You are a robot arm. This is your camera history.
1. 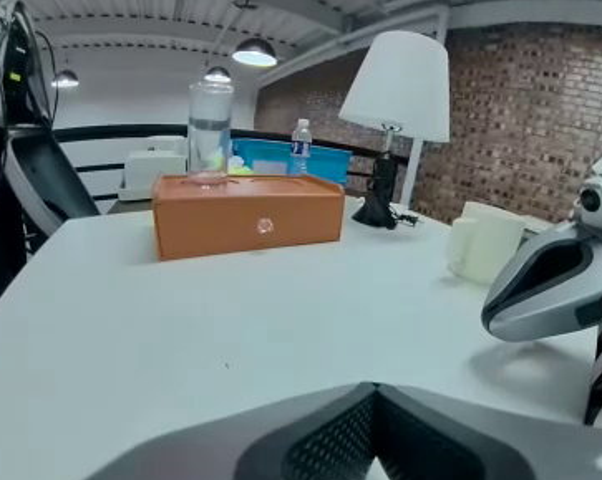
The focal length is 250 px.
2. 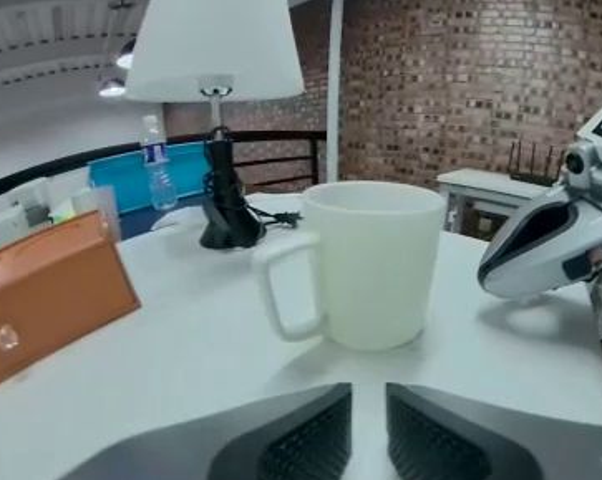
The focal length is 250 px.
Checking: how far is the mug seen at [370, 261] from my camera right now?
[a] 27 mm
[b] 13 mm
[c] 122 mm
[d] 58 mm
[c] 122 mm
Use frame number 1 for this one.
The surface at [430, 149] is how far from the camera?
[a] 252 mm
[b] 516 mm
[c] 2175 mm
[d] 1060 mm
[c] 2175 mm
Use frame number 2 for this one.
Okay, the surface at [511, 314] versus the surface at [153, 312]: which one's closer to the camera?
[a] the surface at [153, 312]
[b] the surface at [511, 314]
[b] the surface at [511, 314]
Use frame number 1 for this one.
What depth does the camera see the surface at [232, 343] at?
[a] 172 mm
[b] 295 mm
[a] 172 mm
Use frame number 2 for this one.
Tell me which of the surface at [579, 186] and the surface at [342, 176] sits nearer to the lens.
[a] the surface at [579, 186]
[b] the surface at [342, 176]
[a] the surface at [579, 186]
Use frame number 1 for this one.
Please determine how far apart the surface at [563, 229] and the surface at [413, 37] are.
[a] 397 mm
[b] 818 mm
[a] 397 mm
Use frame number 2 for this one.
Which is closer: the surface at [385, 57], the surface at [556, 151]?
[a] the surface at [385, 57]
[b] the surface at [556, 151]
[b] the surface at [556, 151]
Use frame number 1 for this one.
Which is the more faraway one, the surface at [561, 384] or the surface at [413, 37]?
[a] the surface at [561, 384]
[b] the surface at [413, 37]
[b] the surface at [413, 37]
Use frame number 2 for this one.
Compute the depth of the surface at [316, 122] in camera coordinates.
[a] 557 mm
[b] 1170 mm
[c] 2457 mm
[c] 2457 mm
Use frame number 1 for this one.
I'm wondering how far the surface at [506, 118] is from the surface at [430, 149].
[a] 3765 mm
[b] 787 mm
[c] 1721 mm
[b] 787 mm
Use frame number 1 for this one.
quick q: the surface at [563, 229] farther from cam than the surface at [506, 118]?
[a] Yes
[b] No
[b] No
